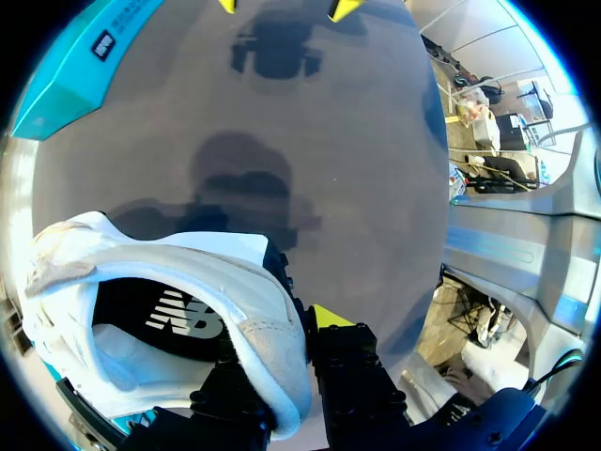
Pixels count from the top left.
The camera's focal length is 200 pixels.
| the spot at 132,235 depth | 0.204 metres |
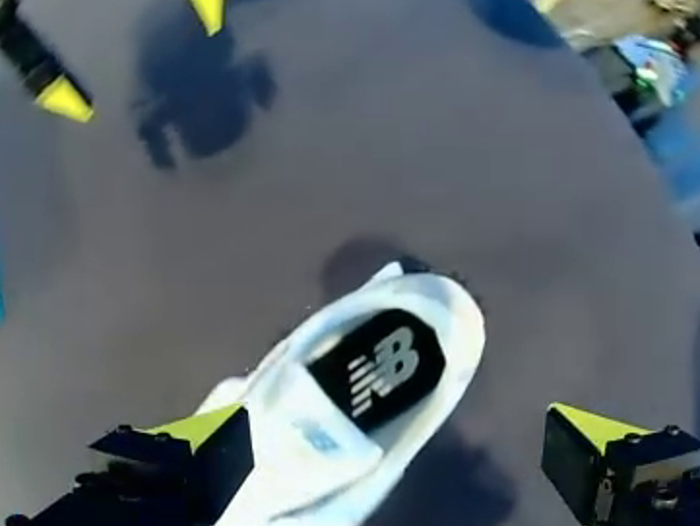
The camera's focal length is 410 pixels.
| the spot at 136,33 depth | 0.357 metres |
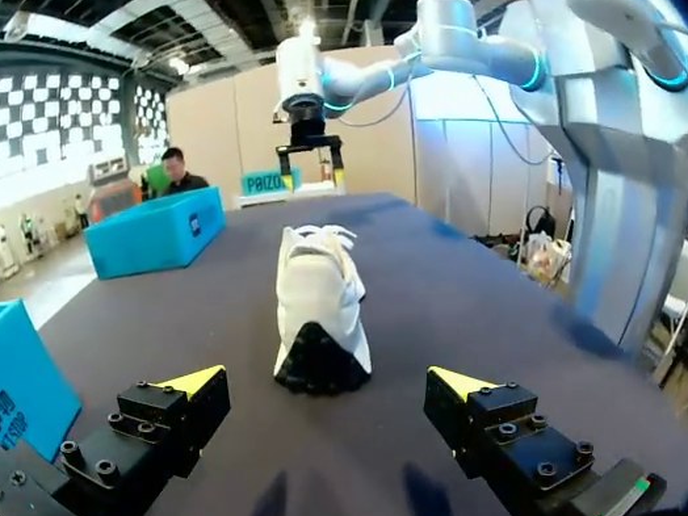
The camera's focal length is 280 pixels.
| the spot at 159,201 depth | 0.809 metres |
